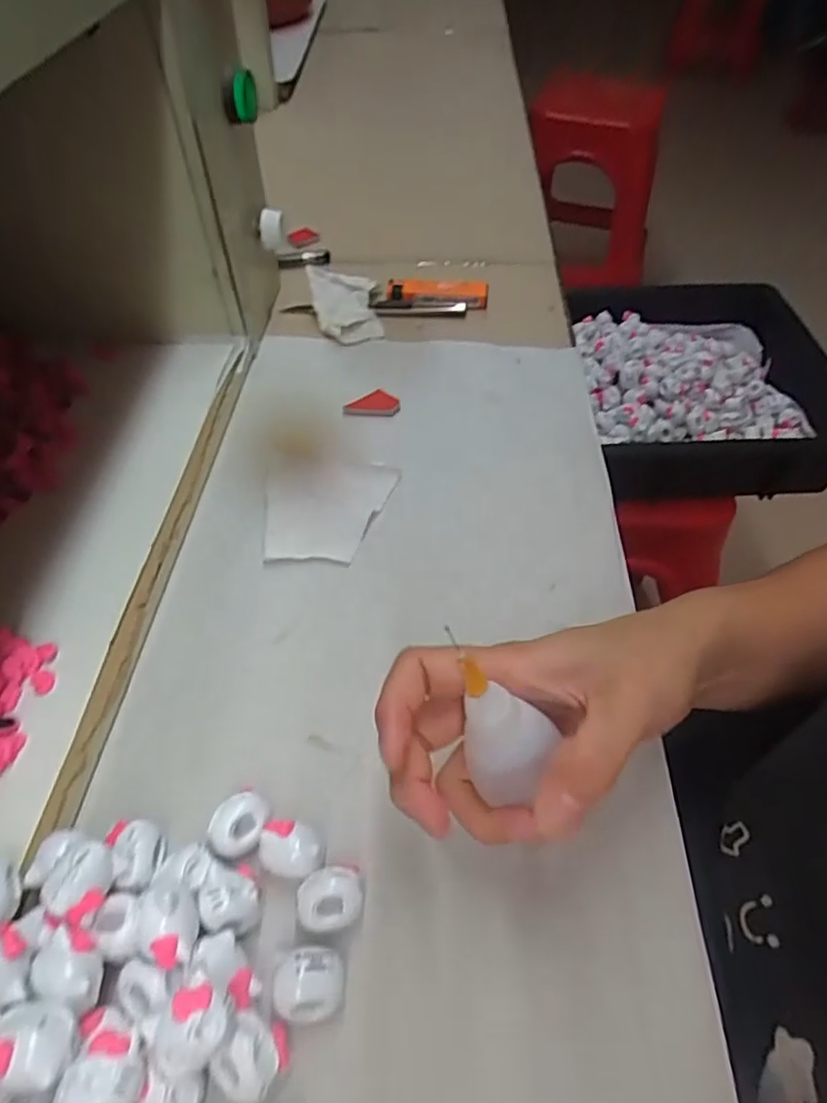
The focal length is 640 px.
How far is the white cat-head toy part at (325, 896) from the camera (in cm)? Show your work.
Endpoints: (330, 865), (330, 934)
Actual span ≈ 2.6 cm
Span in pixels = 934 − 865 = 69 px
Distance = focal length × actual span ÷ span in pixels = 640 × 2.6 ÷ 69 = 24.1 cm
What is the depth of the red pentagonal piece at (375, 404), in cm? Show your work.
Endpoints: (343, 407), (400, 407)
Actual span ≈ 3.9 cm
Span in pixels = 400 − 343 = 57 px
Distance = focal length × actual span ÷ span in pixels = 640 × 3.9 ÷ 57 = 43.8 cm
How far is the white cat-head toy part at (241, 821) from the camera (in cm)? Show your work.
Endpoints: (251, 791), (223, 858)
Actual span ≈ 3.0 cm
Span in pixels = √((251 − 223)² + (858 − 791)²) = 73 px
Distance = focal length × actual span ÷ span in pixels = 640 × 3.0 ÷ 73 = 26.3 cm
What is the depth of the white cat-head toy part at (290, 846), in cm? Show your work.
Endpoints: (257, 851), (323, 851)
Actual span ≈ 2.6 cm
Span in pixels = 323 − 257 = 66 px
Distance = focal length × actual span ÷ span in pixels = 640 × 2.6 ÷ 66 = 25.2 cm
